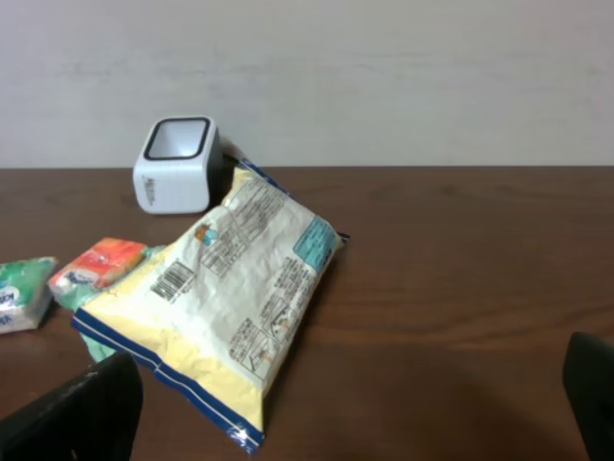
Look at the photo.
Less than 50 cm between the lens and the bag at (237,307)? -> Yep.
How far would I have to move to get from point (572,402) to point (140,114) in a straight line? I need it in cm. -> 64.2 cm.
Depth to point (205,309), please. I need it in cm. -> 26.6 cm.
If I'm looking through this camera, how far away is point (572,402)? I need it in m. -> 0.082 m.
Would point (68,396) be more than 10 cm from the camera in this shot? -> Nope.
